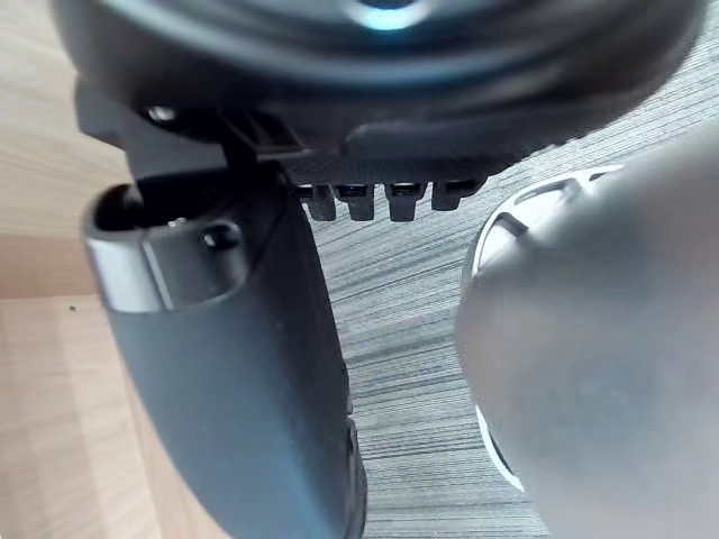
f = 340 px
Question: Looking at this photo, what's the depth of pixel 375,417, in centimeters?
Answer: Maybe 65.6cm.

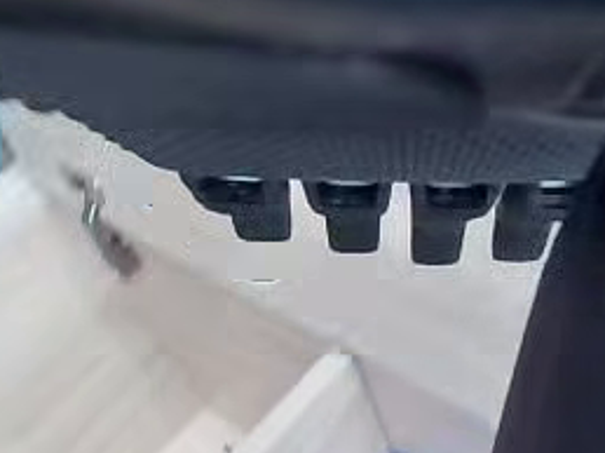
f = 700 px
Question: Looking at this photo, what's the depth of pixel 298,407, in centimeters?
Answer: Maybe 41.3cm.

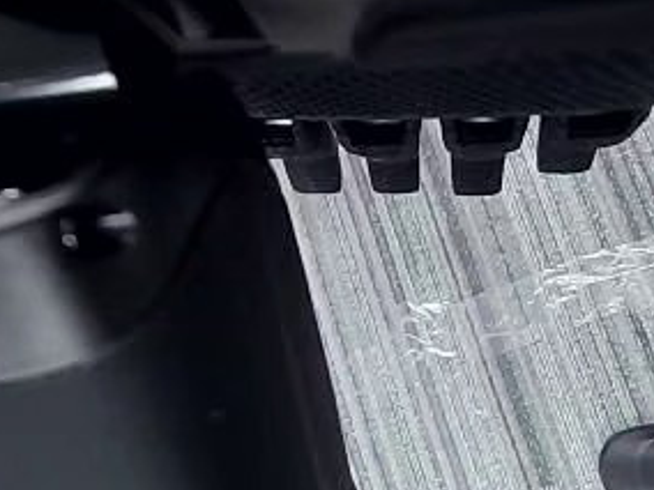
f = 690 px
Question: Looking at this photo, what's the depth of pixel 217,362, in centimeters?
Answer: Maybe 5.5cm.

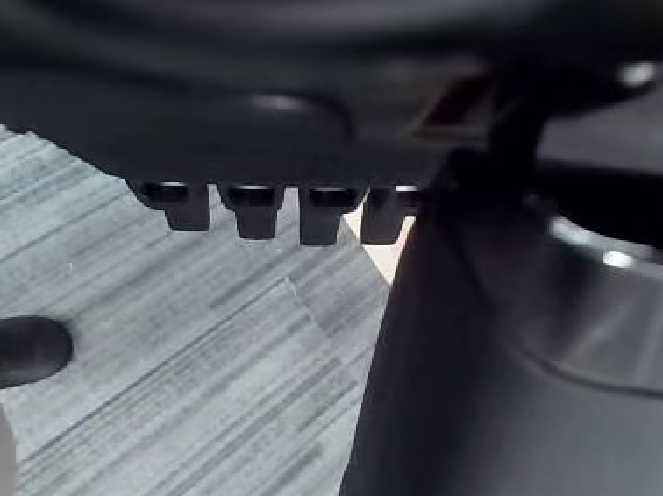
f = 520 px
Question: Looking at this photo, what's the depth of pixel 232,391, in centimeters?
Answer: Maybe 57.9cm.

